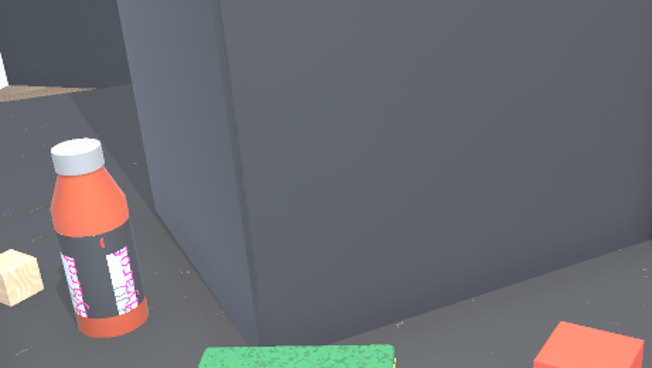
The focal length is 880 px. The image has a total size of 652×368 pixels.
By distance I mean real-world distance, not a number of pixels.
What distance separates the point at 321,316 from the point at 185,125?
153mm

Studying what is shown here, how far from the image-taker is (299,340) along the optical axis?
1.804 feet

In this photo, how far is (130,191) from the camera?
32.17 inches

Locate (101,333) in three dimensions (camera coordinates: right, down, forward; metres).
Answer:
(-0.148, 0.099, 0.590)

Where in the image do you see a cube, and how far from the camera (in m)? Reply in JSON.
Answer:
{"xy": [10, 278], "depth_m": 0.634}

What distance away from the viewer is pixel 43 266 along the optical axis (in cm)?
69.4

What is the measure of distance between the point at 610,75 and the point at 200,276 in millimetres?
324

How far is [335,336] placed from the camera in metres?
0.560

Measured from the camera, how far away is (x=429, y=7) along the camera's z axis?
50.9 cm

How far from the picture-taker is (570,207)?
0.606m

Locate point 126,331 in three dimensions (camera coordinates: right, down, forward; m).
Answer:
(-0.133, 0.099, 0.594)

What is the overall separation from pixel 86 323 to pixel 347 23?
0.266 metres

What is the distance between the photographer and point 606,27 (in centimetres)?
56.6

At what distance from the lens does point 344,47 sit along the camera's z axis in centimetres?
49.5
